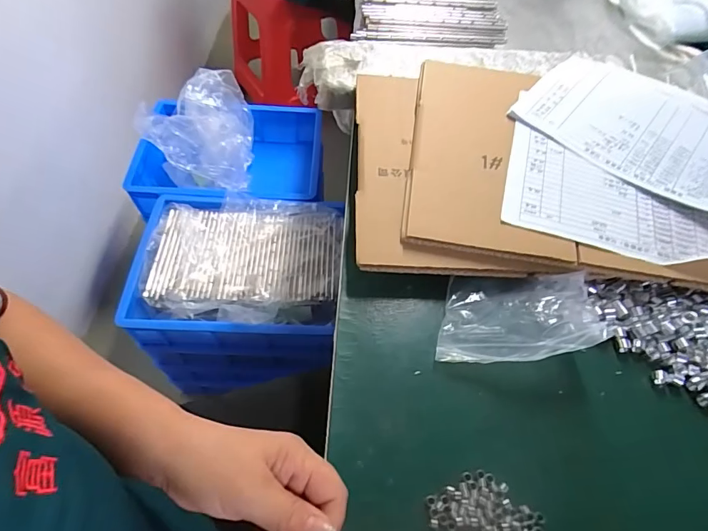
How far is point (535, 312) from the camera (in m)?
0.35
